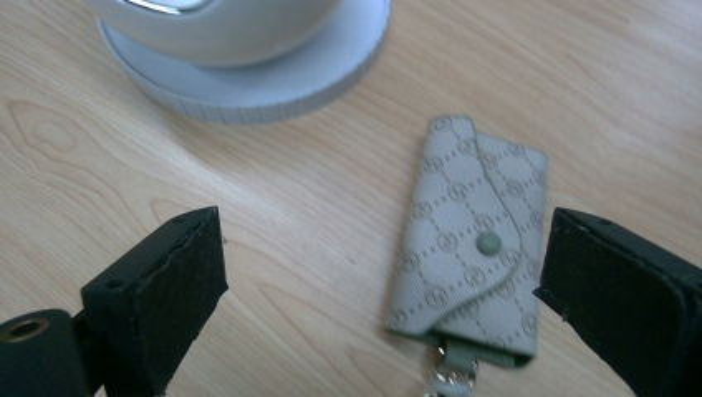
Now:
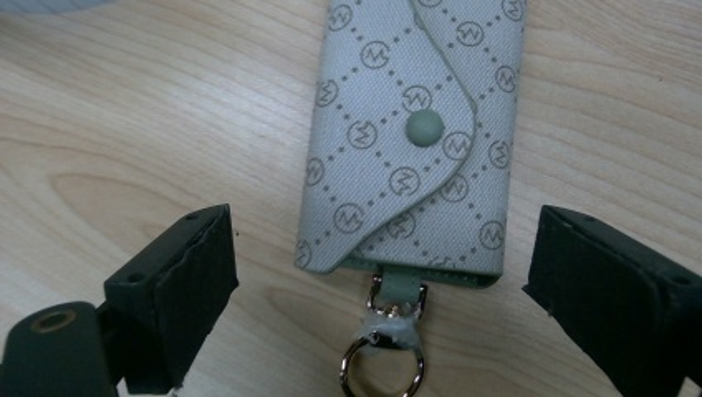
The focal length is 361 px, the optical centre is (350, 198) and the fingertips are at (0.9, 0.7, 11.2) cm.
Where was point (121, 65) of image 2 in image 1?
[265, 165]
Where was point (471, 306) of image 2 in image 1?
[506, 385]
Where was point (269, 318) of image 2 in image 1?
[348, 374]
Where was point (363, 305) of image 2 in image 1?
[424, 372]
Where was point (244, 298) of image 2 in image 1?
[330, 354]
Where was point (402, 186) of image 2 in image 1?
[473, 280]
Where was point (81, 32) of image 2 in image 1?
[241, 138]
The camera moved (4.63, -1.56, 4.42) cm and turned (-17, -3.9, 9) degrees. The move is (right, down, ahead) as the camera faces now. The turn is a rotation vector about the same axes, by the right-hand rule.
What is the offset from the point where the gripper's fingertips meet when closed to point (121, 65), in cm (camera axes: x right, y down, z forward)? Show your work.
In image 1: (265, 165)
Lens distortion: small
Corrected for the turn = (265, 165) rotated by (17, 3.9, -9) degrees = (273, 65)
Parallax in x = 273 − 121 = 152 px
Pixels from centre = 273 − 350 = -77 px
Depth = (focal length × move right − pixels from centre × move ahead) / parallax = (361 × 4.63 − (-77) × 4.42) / 152 = (1671.43 − (-340.34)) / 152 = 2011.77 / 152 = 13.2 cm
Right of the camera = (x − centre x) × depth / focal length = (121 − 350) × 13.2 / 361 = -8.4 cm
Down from the camera = (y − centre y) × depth / focal length = (65 − 198) × 13.2 / 361 = -4.9 cm
Offset = (right, down, depth) − fingertips = (-8.4, -4.9, 13.2) − (0.9, 0.7, 11.2) = (-9.3, -5.6, 2.0) cm
Would closing now pinch that exact spot? no
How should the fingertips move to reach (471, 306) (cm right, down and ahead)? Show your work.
In image 1: (506, 385)
Lens distortion: small
Corrected for the turn = (506, 385) rotated by (17, 3.9, -9) degrees = (538, 242)
Parallax in x = 538 − 471 = 67 px
Pixels from centre = 538 − 350 = 188 px
Depth = (focal length × move right − pixels from centre × move ahead) / parallax = (361 × 4.63 − 188 × 4.42) / 67 = (1671.43 − 830.96) / 67 = 840.47 / 67 = 12.5 cm
Right of the camera = (x − centre x) × depth / focal length = (471 − 350) × 12.5 / 361 = 4.2 cm
Down from the camera = (y − centre y) × depth / focal length = (306 − 198) × 12.5 / 361 = 3.7 cm
Offset = (right, down, depth) − fingertips = (4.2, 3.7, 12.5) − (0.9, 0.7, 11.2) = (3.3, 3.0, 1.3) cm
Would closing now pinch that exact spot? no
